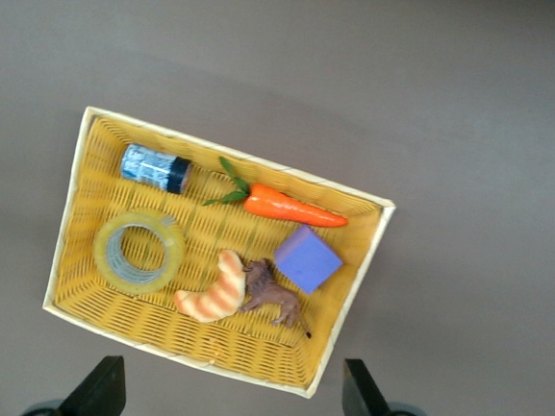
Q: Does dragging the tape rightward take it away from the middle of the image?
A: No
Q: In the sentence 'the yellow basket at pixel x=243, y=348 is ___ than the tape', which word makes the sentence true, smaller or bigger?
A: Bigger
Q: Would the yellow basket at pixel x=243, y=348 take up more room on the table than the tape?
A: Yes
